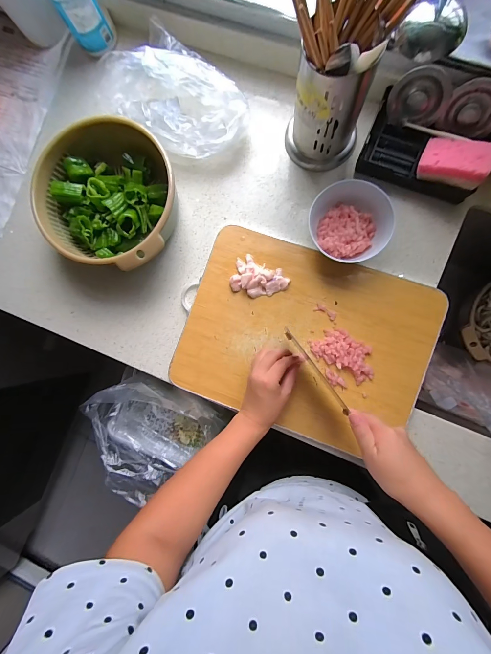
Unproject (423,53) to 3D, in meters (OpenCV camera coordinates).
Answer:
(0.182, -0.280, 0.290)

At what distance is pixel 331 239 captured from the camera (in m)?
0.449

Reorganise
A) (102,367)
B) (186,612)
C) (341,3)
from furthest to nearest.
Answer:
(102,367) > (341,3) > (186,612)

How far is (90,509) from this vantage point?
4.709ft

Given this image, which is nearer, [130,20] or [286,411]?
[286,411]

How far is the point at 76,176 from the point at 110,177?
0.054 metres

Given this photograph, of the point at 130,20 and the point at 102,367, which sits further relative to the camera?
the point at 102,367

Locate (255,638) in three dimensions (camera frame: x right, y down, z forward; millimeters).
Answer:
(6, 193, 176)

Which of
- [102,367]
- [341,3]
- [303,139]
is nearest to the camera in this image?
[341,3]

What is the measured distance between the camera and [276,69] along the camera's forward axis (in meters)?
0.527

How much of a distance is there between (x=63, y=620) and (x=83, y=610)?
13 millimetres

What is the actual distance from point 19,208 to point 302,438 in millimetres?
690

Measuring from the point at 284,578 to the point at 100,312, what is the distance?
49.5cm

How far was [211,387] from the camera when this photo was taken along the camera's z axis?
1.603 ft

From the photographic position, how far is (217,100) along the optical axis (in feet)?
1.639

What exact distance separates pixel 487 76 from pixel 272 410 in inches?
22.42

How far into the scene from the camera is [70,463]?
1346 millimetres

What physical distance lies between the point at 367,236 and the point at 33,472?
4.825 feet

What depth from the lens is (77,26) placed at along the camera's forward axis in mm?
490

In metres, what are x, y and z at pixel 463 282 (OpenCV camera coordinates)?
(0.608, -0.125, 0.793)

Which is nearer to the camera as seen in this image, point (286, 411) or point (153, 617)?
point (153, 617)

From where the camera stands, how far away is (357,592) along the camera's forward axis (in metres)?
0.198

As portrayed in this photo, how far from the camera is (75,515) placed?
1.401 meters
